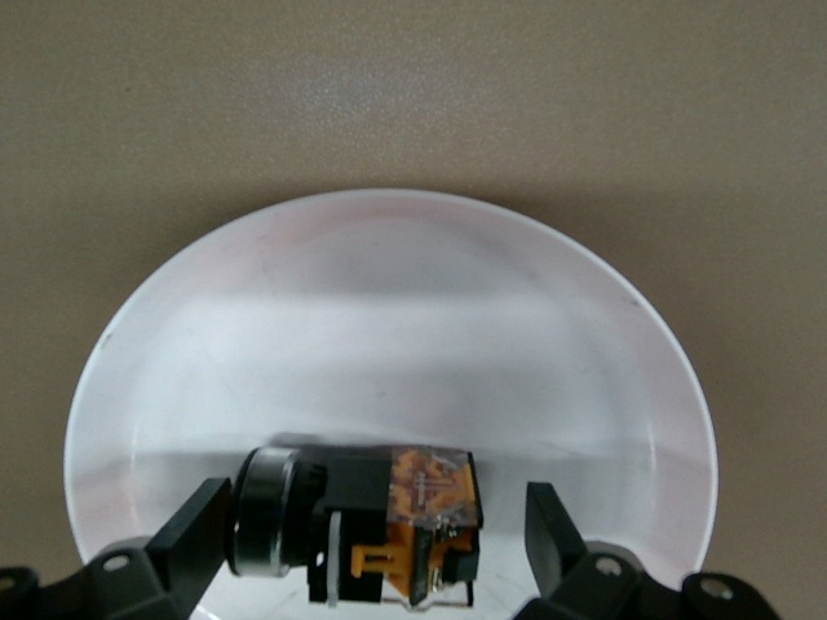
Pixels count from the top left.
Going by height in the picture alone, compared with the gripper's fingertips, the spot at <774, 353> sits higher.
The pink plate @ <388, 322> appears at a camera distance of 14 cm.
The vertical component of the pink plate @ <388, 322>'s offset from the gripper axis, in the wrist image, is 6 cm up.
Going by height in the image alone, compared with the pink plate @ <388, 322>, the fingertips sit lower.
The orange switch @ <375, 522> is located 4 cm from the end effector's fingertips.
